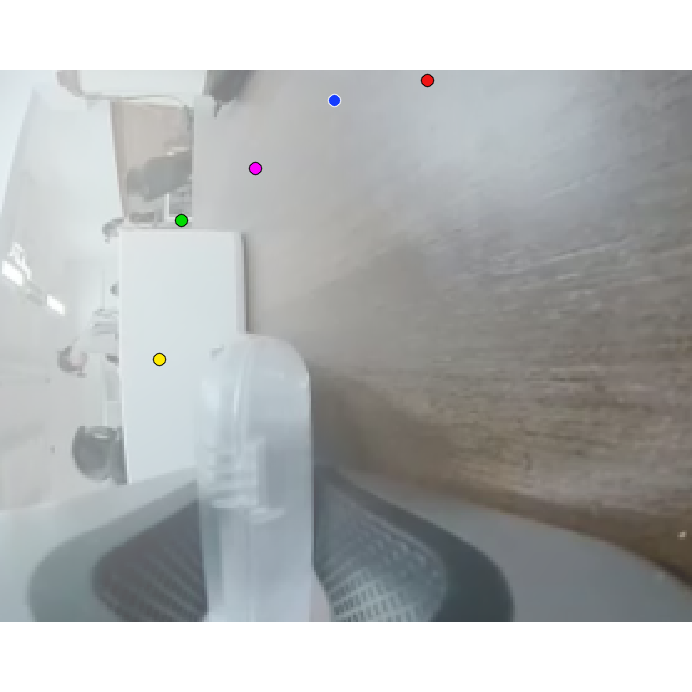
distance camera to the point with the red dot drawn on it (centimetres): 7
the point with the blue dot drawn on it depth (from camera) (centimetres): 10
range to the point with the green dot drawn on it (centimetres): 327
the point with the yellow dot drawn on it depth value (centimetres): 18
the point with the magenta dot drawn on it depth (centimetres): 19
